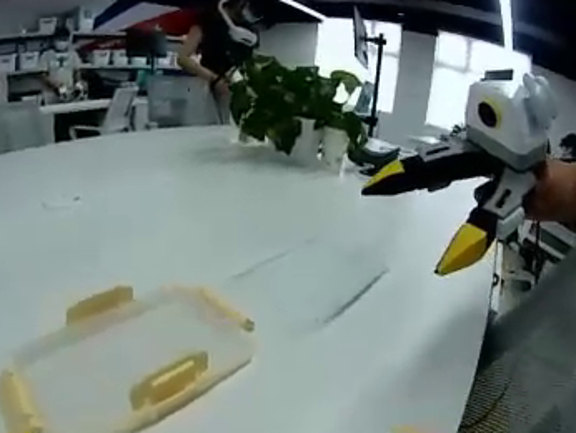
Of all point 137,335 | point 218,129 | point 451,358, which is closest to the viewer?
point 137,335

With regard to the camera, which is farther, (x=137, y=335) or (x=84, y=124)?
(x=84, y=124)

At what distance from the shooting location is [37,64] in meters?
3.542

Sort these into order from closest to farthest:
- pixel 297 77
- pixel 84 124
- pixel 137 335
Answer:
pixel 137 335 < pixel 297 77 < pixel 84 124

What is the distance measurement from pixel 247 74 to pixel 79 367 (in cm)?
80.9

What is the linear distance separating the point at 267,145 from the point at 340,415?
0.988 m

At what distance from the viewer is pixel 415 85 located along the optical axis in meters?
4.915

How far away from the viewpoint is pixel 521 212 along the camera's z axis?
258 mm

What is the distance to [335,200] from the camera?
67.6cm

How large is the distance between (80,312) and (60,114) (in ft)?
9.997

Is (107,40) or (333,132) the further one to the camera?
(107,40)

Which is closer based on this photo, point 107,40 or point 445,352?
point 445,352

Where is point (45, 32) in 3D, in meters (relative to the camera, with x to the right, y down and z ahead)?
(-3.111, -2.755, 3.553)

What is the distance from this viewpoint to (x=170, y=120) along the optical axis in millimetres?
2170

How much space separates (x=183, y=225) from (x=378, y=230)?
12.02 inches

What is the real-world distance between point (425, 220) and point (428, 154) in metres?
0.363

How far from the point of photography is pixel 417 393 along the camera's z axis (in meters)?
0.242

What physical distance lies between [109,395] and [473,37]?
5.923 meters

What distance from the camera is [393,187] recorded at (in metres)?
0.335

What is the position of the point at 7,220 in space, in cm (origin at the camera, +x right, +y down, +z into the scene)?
(-41.2, -1.2, 40.6)

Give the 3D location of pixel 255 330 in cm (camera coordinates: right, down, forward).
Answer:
(-2.6, 9.5, 28.5)

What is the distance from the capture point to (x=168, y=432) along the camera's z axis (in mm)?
176

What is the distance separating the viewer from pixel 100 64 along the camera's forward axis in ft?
12.826
